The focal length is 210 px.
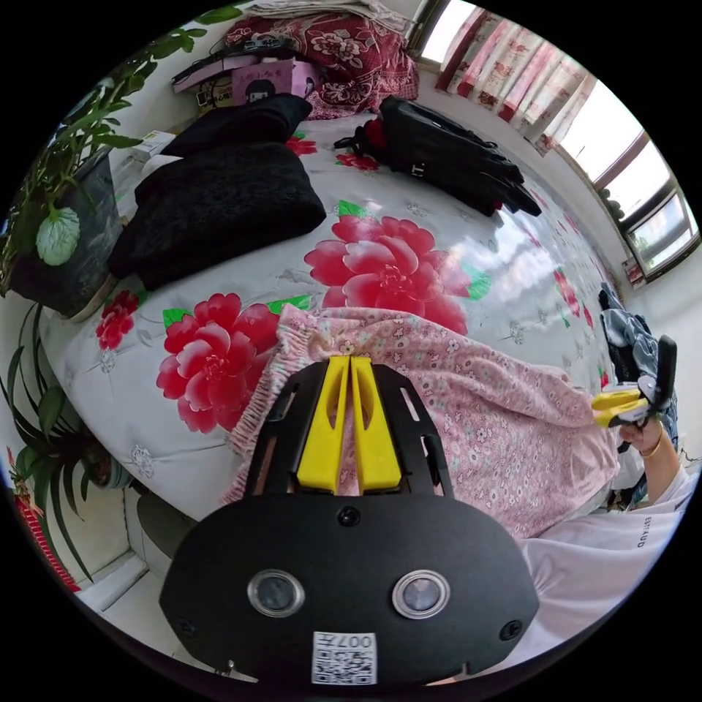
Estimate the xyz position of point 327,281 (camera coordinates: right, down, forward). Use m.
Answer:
(-0.026, -0.075, 0.199)

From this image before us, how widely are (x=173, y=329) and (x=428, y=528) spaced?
0.785 feet

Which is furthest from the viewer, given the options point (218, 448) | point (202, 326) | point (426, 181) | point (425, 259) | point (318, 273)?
point (426, 181)

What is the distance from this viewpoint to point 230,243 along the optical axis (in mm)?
168

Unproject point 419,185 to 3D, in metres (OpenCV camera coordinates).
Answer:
(0.123, -0.314, 0.287)

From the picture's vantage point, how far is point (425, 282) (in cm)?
22.3

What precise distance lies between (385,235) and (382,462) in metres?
0.251

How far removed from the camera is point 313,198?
0.178m

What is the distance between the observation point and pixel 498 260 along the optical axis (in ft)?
0.911

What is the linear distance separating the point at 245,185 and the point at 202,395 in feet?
0.740

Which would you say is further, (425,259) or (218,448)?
(425,259)

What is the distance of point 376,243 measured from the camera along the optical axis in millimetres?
223

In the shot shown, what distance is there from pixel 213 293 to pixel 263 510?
0.666 feet

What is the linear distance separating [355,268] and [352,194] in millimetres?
142

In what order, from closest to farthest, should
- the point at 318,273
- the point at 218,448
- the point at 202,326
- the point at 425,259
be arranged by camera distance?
the point at 218,448, the point at 202,326, the point at 318,273, the point at 425,259

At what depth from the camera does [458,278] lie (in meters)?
0.238

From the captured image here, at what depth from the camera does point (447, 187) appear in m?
0.282

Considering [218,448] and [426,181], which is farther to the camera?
[426,181]

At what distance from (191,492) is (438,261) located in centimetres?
37.0

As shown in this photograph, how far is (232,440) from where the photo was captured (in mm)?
140

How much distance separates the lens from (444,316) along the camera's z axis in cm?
21.7

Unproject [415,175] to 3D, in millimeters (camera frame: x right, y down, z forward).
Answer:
(117, -333, 281)
